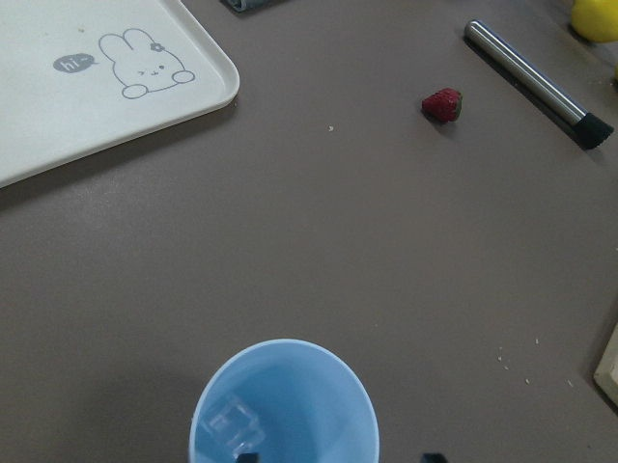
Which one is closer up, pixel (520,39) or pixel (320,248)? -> Pixel (320,248).
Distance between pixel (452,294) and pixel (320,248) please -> About 0.111 metres.
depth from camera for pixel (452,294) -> About 0.345 metres.
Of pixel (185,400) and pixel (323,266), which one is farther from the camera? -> Pixel (323,266).
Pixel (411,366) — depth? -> About 0.303 metres.
